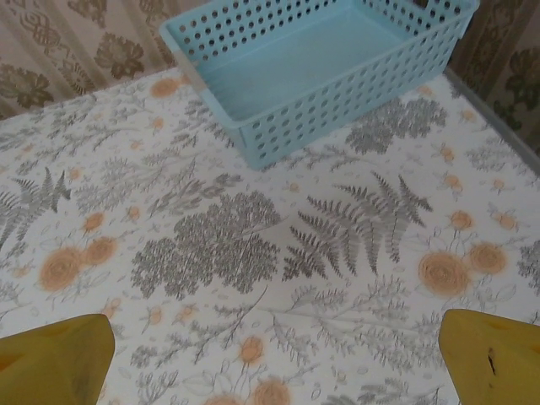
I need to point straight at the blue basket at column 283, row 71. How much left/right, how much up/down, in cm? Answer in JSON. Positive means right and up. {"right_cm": 1.7, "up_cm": 4.5}
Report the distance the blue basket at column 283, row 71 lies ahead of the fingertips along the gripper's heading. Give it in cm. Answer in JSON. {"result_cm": 39.5}
